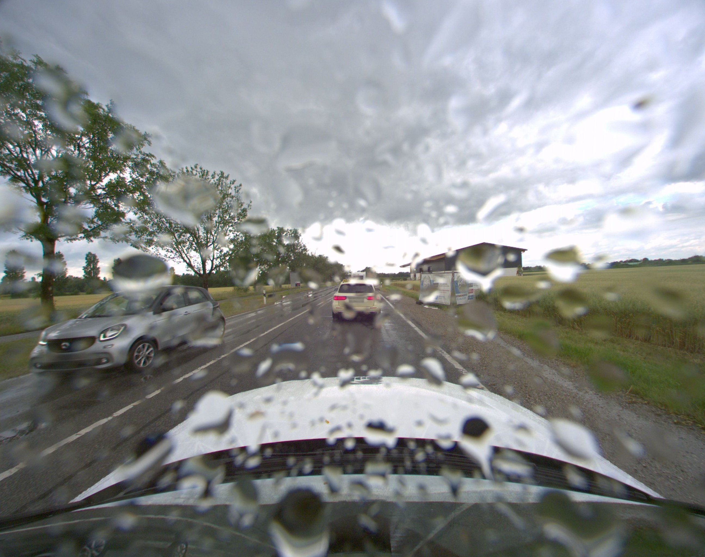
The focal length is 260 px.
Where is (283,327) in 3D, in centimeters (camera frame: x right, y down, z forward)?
(-235, 159, 842)

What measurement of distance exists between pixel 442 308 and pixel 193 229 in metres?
27.2

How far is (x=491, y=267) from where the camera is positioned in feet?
247

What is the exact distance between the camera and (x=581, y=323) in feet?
26.7

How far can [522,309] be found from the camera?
36.0 feet

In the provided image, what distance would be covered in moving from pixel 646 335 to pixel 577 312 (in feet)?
6.52

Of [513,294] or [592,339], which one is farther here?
[513,294]

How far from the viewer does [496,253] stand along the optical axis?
247 ft

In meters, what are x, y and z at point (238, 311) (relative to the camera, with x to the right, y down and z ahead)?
(-6.66, 1.90, 14.72)

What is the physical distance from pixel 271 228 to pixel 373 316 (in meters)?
51.8

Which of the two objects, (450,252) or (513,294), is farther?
(450,252)

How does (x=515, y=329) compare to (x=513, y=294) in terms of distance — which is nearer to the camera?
(x=515, y=329)

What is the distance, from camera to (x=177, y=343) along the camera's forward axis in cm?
566

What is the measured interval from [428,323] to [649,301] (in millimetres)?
5622

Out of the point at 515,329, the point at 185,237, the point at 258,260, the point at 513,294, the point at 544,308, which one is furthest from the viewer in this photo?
the point at 258,260

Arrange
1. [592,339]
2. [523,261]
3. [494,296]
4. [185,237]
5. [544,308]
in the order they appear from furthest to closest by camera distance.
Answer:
[523,261], [185,237], [494,296], [544,308], [592,339]

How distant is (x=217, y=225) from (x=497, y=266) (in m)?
72.3

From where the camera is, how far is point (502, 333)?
289 inches

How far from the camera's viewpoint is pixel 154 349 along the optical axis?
16.8 ft

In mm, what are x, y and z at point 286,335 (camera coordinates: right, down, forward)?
(-1958, 1586, 7284)

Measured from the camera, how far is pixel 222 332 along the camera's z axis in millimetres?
7638

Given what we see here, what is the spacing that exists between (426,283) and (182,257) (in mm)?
25243

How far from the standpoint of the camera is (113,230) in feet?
41.8
